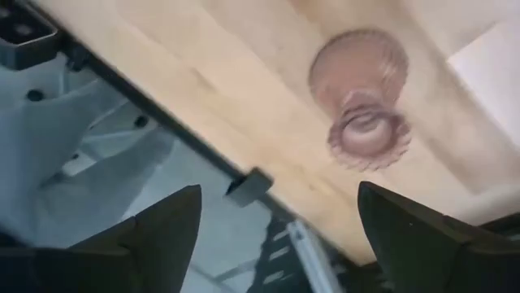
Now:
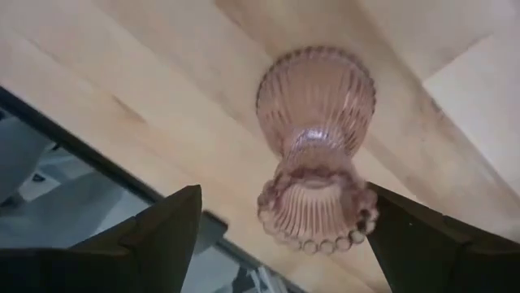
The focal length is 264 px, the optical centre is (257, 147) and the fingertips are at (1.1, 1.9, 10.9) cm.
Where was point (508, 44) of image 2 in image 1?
out of view
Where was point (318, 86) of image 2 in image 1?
[364, 59]
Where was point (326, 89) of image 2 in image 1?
[370, 61]
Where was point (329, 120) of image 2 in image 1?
[372, 85]
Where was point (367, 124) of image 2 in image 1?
[399, 92]
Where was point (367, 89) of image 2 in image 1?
[402, 63]
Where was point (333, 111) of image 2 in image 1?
[375, 78]
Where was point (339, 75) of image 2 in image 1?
[381, 50]
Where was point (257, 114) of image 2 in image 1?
[310, 84]
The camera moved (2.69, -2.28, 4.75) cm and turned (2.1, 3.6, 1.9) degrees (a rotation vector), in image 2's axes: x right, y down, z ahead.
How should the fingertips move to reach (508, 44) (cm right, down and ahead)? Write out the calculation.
Same point in image 1: out of view, so can't triangulate
Depth: about 12.6 cm
Right of the camera = (x - centre x) * depth / focal length = (508 - 257) * 12.6 / 264 = 12.0 cm
Down from the camera = (y - centre y) * depth / focal length = (44 - 147) * 12.6 / 264 = -4.9 cm
From the fingertips = (right, down, depth) - fingertips = (12.0, -4.9, 12.6) - (1.1, 1.9, 10.9) = (10.9, -6.8, 1.7) cm
Would the fingertips close on that exact spot? no
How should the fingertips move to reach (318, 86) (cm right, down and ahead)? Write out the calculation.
Same point in image 1: (364, 59)
Lens distortion: small
Without the rotation = (364, 59) rotated by (-2.1, -3.6, -1.9) degrees = (341, 68)
Disparity in x = 341 - 318 = 23 px
Pixels from centre = 341 - 257 = 84 px
Depth = (focal length * move right - pixels from centre * move ahead) / disparity = (264 * 2.69 - 84 * 4.75) / 23 = (710.16 - 399) / 23 = 311.16 / 23 = 13.5 cm
Right of the camera = (x - centre x) * depth / focal length = (318 - 257) * 13.5 / 264 = 3.1 cm
Down from the camera = (y - centre y) * depth / focal length = (86 - 147) * 13.5 / 264 = -3.1 cm
From the fingertips = (right, down, depth) - fingertips = (3.1, -3.1, 13.5) - (1.1, 1.9, 10.9) = (2.0, -5.0, 2.6) cm
Would the fingertips close on that exact spot? no
